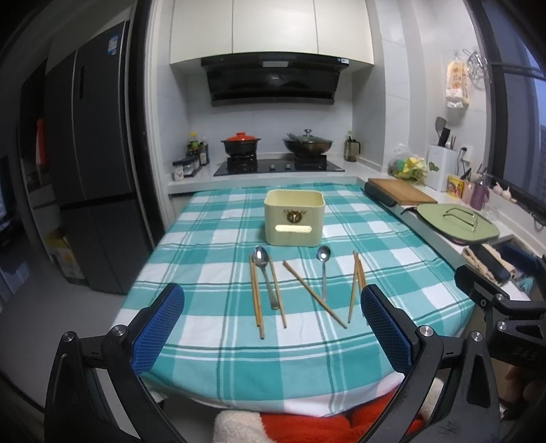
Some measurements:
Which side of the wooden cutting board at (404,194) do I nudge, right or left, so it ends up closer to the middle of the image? Right.
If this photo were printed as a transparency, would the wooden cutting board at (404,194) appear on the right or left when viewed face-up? Right.
